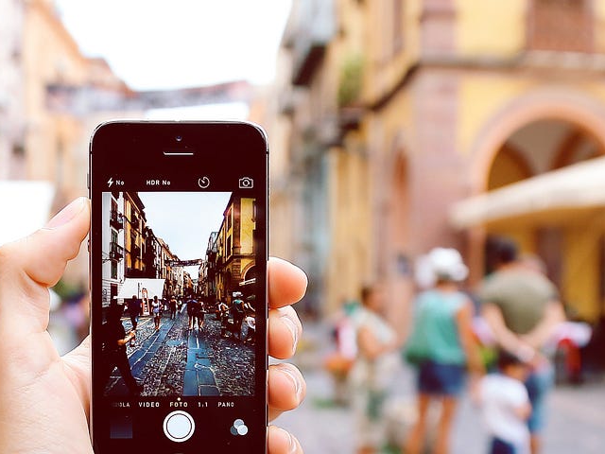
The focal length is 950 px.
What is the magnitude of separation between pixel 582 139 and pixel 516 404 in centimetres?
1521

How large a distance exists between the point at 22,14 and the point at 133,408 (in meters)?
37.2

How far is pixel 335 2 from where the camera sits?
87.0 feet

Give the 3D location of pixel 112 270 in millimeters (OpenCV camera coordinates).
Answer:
(-381, 88, 1870)

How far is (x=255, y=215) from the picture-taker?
1923 mm

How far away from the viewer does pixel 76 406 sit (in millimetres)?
1870

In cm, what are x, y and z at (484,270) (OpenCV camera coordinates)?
(297, 71, 1627)

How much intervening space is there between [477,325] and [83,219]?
27.3ft

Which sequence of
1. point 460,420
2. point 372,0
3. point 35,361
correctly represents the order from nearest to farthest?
point 35,361, point 460,420, point 372,0

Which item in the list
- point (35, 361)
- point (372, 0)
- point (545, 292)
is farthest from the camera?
point (372, 0)

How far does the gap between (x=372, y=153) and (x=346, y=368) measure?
32.5ft

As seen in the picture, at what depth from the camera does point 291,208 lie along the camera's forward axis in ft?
145

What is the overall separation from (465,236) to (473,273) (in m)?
0.62

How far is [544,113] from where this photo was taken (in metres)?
16.8

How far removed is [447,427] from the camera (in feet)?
23.4

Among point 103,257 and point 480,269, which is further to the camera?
point 480,269

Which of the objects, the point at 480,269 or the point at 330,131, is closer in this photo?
the point at 480,269

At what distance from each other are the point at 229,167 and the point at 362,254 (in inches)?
802

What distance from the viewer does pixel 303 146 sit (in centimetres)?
3383

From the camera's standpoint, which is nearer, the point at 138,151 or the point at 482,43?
the point at 138,151

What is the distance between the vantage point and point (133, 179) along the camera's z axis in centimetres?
190

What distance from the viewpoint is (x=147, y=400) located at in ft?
6.18

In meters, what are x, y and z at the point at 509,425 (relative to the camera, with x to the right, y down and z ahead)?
(1.22, 1.19, 5.91)
